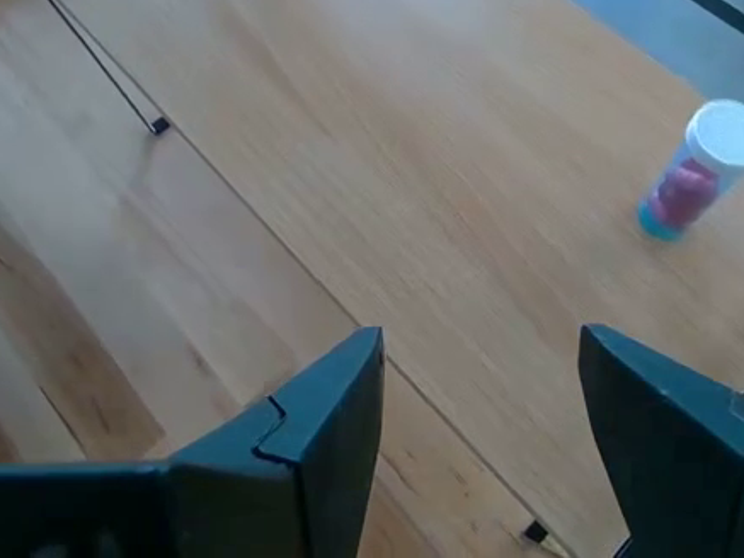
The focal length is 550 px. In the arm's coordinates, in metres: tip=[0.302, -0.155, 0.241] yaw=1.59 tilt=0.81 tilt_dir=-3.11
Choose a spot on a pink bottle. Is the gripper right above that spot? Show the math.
Pink bottle: pixel (700, 169)
Going straight down, the gripper lands at: (470, 427)
Error right in the picture ≈ 0.082 m
Error up in the picture ≈ 0.080 m
Picture right, in the arm's axes = (cos(yaw), sin(yaw)) = (cos(1.59), sin(1.59)) = (-0.019, 1.000)
Picture up, in the arm's axes = (-sin(yaw), cos(yaw)) = (-1.000, -0.019)
Move = error right × picture right + error up × picture up = 0.082 × (-0.019, 1.000) + 0.080 × (-1.000, -0.019) = (-0.082, 0.080) m
Goal = tip + move = (0.302, -0.155) + (-0.082, 0.080) = (0.220, -0.075) m
Distance to move = √((-0.082)² + 0.080²) = 0.115 m
Lined up (within 0.02 m)? 0.115 ≥ 0.02, so no
